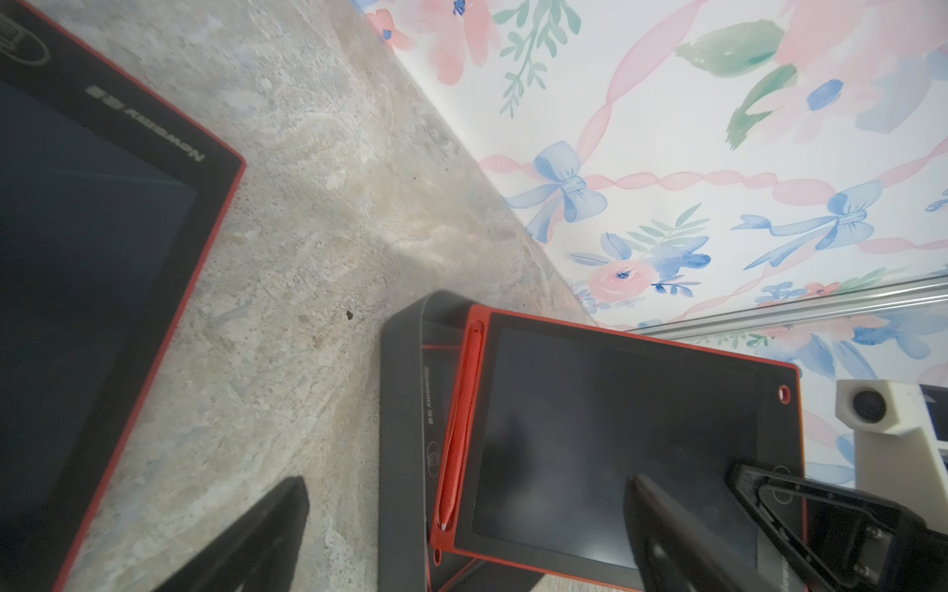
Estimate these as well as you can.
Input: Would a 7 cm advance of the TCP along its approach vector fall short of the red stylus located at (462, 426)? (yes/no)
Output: Yes.
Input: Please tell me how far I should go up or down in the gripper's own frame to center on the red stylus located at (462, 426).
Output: 7.1 cm down.
